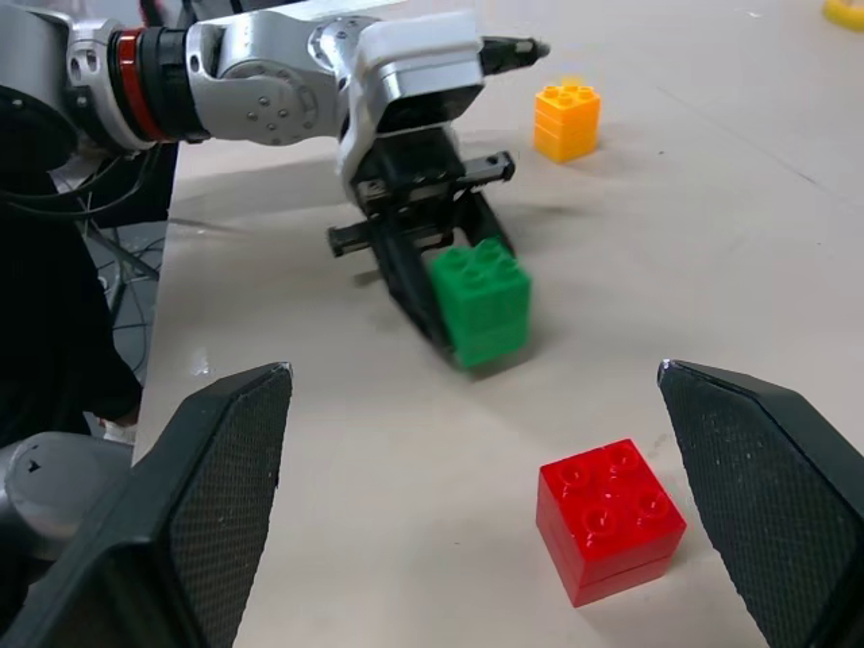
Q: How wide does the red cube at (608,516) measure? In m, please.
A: About 0.043 meters
